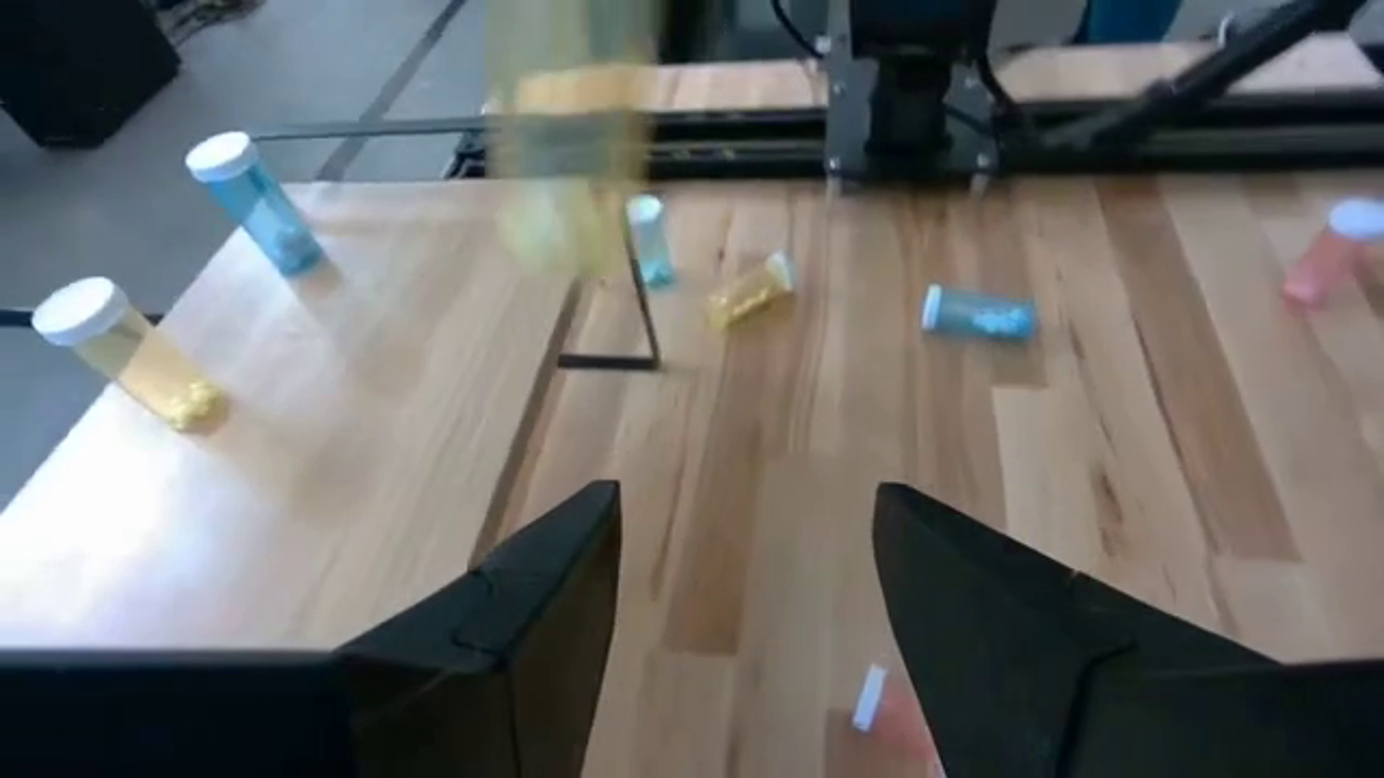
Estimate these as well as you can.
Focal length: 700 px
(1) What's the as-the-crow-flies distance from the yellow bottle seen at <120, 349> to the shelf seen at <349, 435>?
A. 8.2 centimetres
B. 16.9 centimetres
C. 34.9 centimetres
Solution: A
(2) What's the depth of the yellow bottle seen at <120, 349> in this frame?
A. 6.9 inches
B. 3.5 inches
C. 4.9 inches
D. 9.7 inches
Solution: D
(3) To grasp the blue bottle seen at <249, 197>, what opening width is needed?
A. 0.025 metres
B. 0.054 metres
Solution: A
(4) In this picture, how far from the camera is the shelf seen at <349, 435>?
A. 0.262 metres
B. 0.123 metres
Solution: A
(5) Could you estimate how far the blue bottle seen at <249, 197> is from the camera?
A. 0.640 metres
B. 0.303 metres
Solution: B
